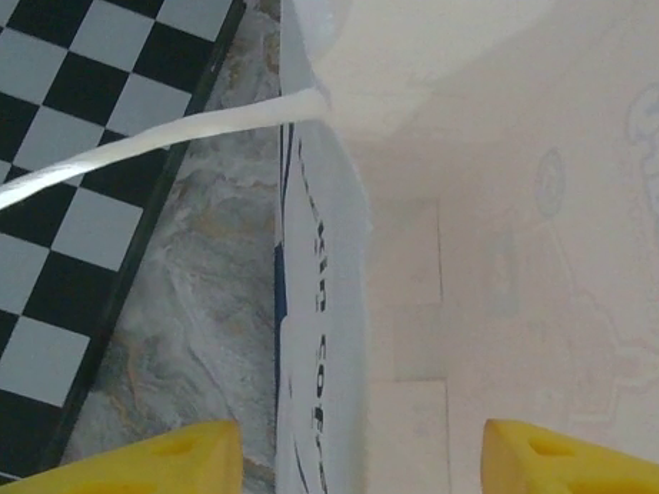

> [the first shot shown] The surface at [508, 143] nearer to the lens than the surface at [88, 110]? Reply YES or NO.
YES
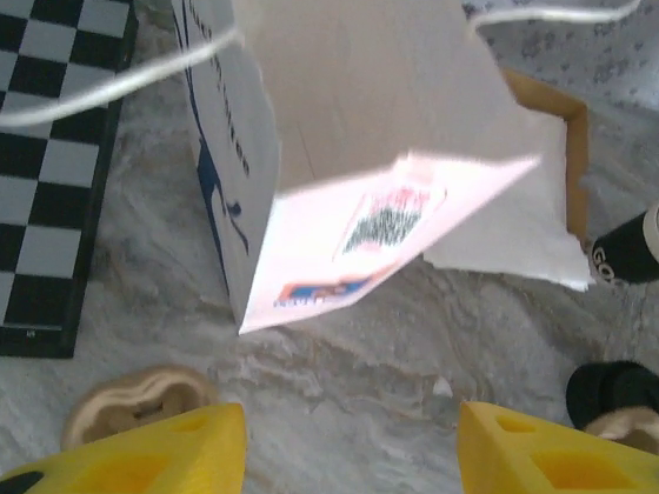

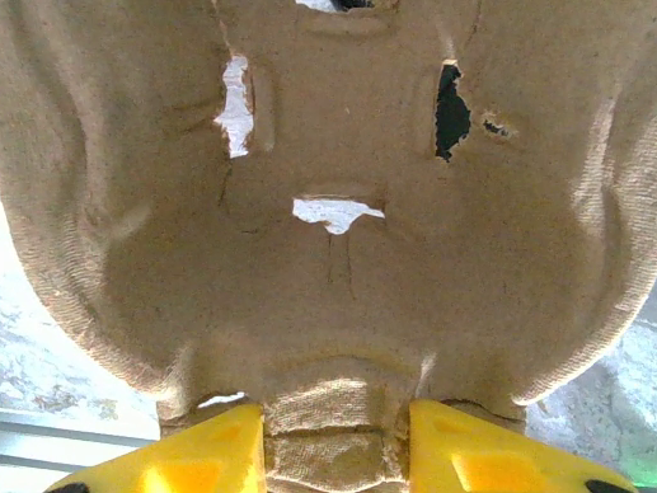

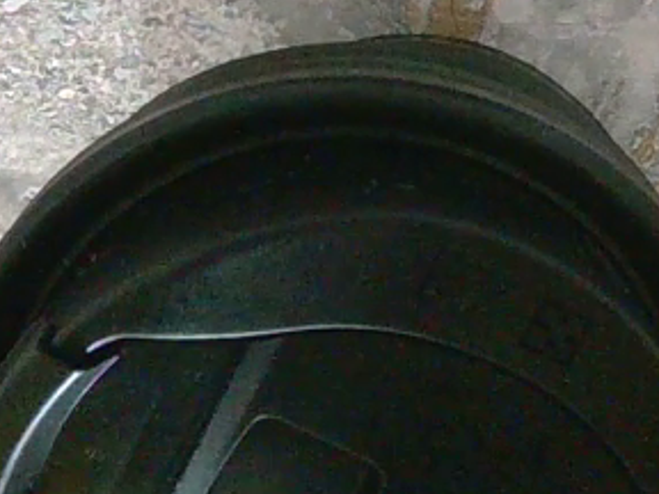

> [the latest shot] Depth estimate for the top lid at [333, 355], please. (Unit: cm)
7.9
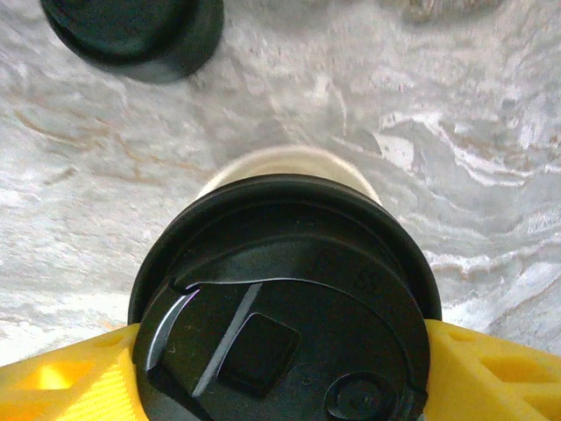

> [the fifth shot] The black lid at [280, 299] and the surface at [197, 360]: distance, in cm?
2.5
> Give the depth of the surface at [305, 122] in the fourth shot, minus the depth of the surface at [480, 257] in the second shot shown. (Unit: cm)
-33.1
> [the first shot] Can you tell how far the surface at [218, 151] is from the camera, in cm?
39.4
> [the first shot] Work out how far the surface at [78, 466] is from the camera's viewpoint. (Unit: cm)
7.5
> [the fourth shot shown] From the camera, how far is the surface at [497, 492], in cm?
8.3
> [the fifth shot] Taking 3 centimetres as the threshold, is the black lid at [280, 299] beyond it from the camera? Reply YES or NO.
YES
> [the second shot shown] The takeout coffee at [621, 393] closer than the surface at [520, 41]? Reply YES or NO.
YES
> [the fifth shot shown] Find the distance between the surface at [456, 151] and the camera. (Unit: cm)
25.0
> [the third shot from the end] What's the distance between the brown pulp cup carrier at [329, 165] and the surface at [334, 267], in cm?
2.1
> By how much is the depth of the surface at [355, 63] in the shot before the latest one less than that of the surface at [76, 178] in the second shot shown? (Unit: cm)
30.6
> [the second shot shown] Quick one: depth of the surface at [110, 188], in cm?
44.0
